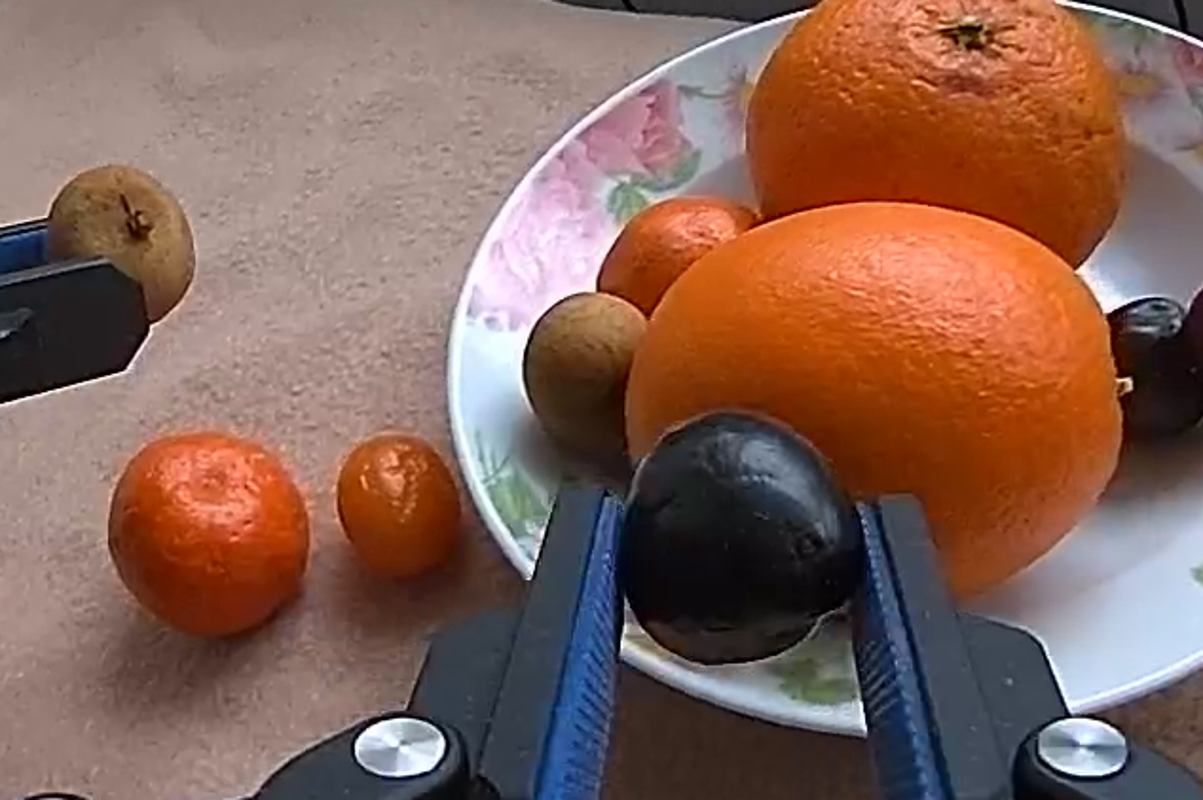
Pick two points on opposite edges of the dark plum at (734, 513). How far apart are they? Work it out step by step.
True size ≈ 2.5 cm
Opposite edges: (725, 415), (749, 658)
Size in the image = √((749 − 725)² + (658 − 415)²) = 244 px
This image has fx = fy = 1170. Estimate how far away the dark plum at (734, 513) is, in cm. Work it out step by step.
Depth = focal length × true size / size in the image = 1170 × 2.5 / 244 = 12.0 cm
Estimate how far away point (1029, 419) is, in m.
0.152
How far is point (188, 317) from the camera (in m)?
0.281
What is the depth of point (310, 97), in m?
0.340
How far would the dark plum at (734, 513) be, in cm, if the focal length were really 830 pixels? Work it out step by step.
Depth = focal length × true size / size in the image = 830 × 2.5 / 244 = 8.5 cm
